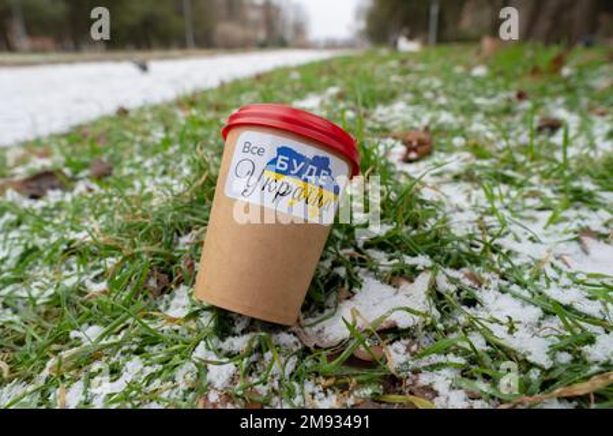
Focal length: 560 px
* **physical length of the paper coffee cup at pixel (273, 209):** 11.2 cm.
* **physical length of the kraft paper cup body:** 10.3 cm.
